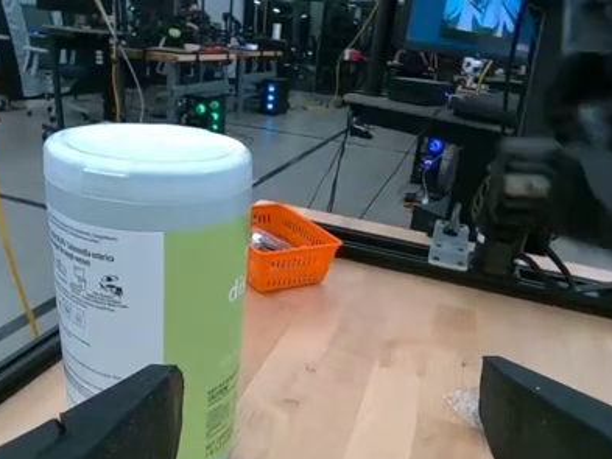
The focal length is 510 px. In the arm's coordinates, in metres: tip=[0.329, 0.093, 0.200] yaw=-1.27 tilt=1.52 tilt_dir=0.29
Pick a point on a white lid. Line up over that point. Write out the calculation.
White lid: at (148, 151)
Where the gripper would land: below the picture
Gap right in the picture ≈ -0.076 m
Gap up in the picture ≈ 0.156 m
Picture right, in the arm's axes = (cos(yaw), sin(yaw)) = (cos(-1.27), sin(-1.27)) = (0.296, -0.955)
Picture up, in the arm's axes = (-sin(yaw), cos(yaw)) = (0.955, 0.296)
Move = gap right * picture right + gap up * picture up = -0.076 * (0.296, -0.955) + 0.156 * (0.955, 0.296) = (0.126, 0.119) m
New position = tip + move = (0.329, 0.093) + (0.126, 0.119) = (0.455, 0.212) m
Length of the move = sqrt(0.126^2 + 0.119^2) = 0.173 m
Lined up to begin with (within 0.02 m)? 0.173 >= 0.02, so no
